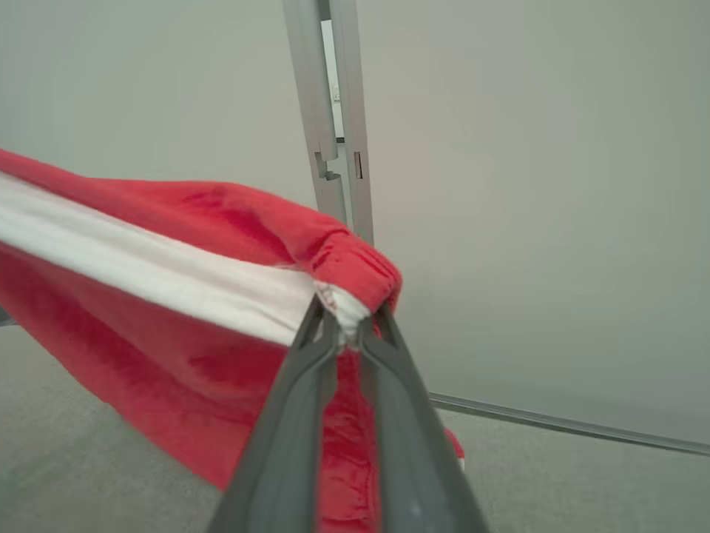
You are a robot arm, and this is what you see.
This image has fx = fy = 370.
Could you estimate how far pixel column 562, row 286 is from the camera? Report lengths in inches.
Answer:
18.3
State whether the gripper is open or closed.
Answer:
Closed, pinching fabric
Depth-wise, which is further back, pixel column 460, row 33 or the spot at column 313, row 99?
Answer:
spot at column 313, row 99
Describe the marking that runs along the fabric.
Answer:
A broad white stripe runs along the red fabric.
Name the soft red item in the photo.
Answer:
A piece of cloth, possibly a garment
